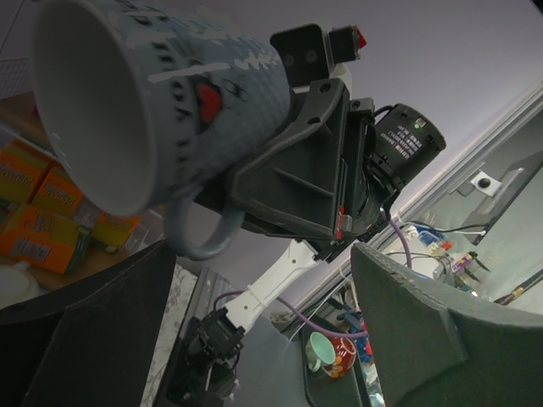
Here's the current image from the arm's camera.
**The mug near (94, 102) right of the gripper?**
No

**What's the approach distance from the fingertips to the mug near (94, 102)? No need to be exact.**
1 inch

